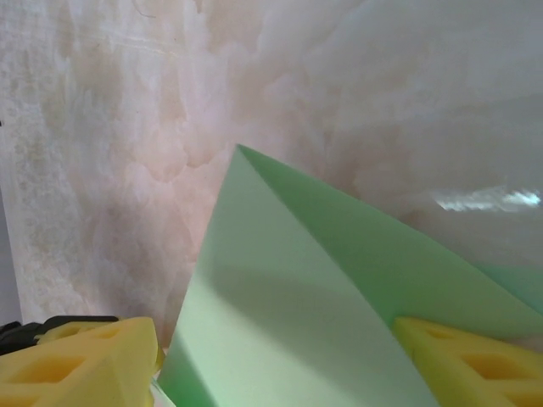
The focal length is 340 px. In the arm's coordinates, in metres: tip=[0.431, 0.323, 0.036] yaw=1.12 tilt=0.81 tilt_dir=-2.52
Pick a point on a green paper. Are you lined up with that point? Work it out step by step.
Green paper: pixel (277, 331)
Spot straight below the gripper: (274, 333)
Error right in the picture ≈ 0.007 m
Error up in the picture ≈ 0.004 m
Picture right, in the arm's axes = (cos(yaw), sin(yaw)) = (cos(1.12), sin(1.12)) = (0.436, 0.900)
Picture up, in the arm's axes = (-sin(yaw), cos(yaw)) = (-0.900, 0.436)
Move = error right × picture right + error up × picture up = 0.007 × (0.436, 0.900) + 0.004 × (-0.900, 0.436) = (-0.001, 0.008) m
Goal = tip + move = (0.431, 0.323) + (-0.001, 0.008) = (0.430, 0.331) m
Distance to move = √((-0.001)² + 0.008²) = 0.008 m
Lined up (within 0.02 m)? 0.008 < 0.02, so yes
